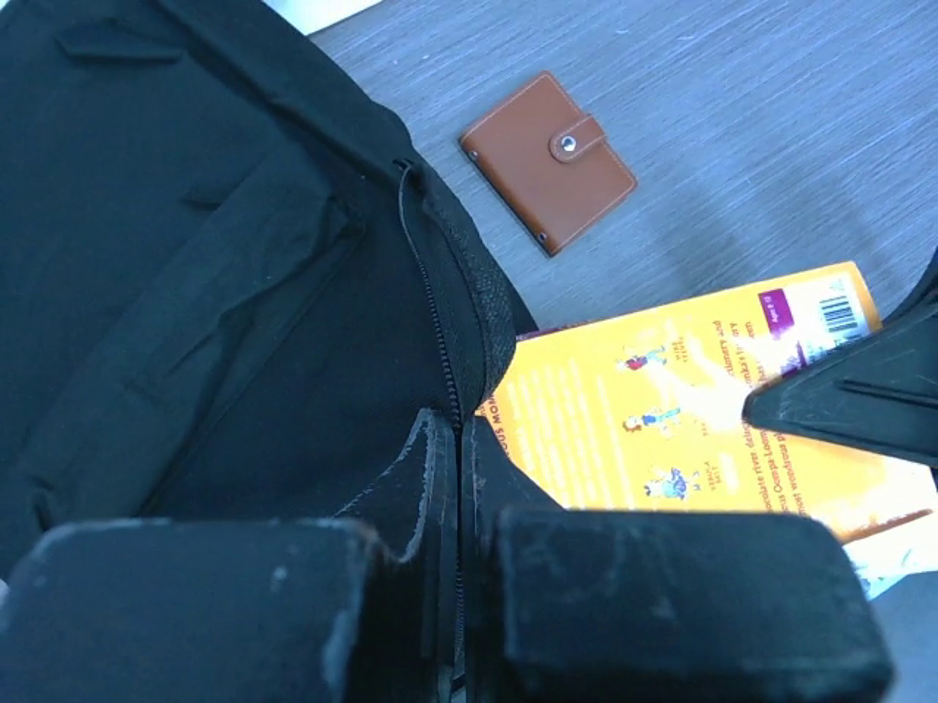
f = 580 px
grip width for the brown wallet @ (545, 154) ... 8.4 cm
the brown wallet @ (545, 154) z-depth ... 39.1 cm
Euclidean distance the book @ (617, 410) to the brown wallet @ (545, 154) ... 21.2 cm
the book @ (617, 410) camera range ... 25.5 cm
